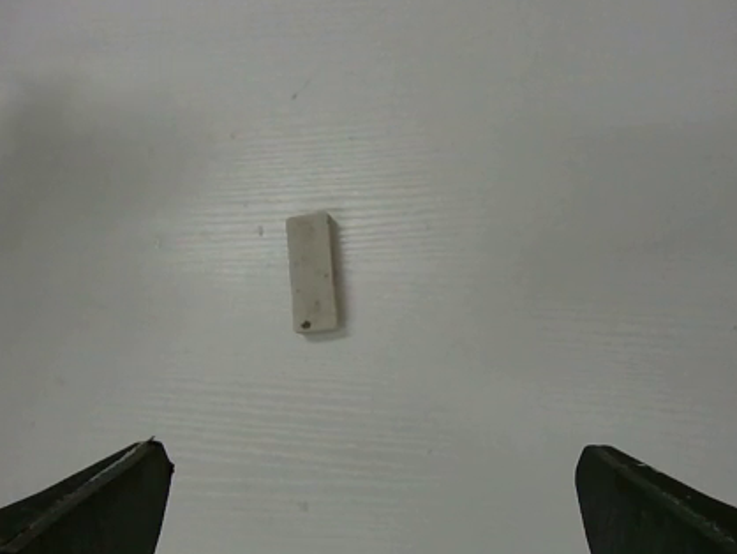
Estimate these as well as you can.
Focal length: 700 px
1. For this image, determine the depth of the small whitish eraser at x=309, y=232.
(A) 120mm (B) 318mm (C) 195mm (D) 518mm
B
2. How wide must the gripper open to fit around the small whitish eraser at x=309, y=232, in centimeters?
1.9cm
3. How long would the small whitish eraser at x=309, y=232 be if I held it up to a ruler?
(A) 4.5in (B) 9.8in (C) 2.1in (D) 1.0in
C
